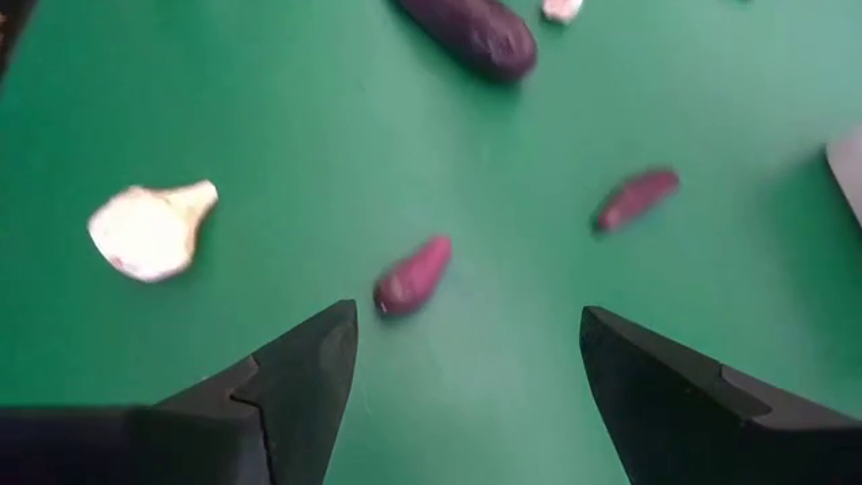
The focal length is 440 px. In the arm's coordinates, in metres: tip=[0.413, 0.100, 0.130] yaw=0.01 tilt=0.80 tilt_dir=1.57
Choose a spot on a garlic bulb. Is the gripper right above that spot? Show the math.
Garlic bulb: at (142, 227)
Spot straight below the gripper: (449, 386)
Error right in the image ≈ -0.150 m
Error up in the image ≈ 0.067 m
Image right, in the arm's axes = (cos(yaw), sin(yaw)) = (cos(0.01), sin(0.01)) = (1.000, 0.010)
Image up, in the arm's axes = (-sin(yaw), cos(yaw)) = (-0.010, 1.000)
Move = error right · image right + error up · image up = -0.150 · (1.000, 0.010) + 0.067 · (-0.010, 1.000) = (-0.151, 0.066) m
Target = tip + move = (0.413, 0.100) + (-0.151, 0.066) = (0.262, 0.166) m
Distance to move = √((-0.151)² + 0.066²) = 0.165 m
Lined up (within 0.02 m)? 0.165 ≥ 0.02, so no
